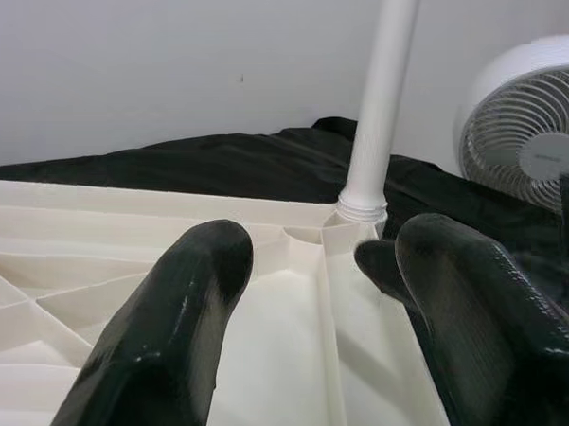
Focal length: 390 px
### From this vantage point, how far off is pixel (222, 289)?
3.2 inches

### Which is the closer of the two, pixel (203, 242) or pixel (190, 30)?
Pixel (203, 242)

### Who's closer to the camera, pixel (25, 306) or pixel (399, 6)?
Pixel (25, 306)

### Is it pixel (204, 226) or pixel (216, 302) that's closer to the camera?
Pixel (216, 302)

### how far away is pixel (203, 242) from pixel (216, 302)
0.6 inches

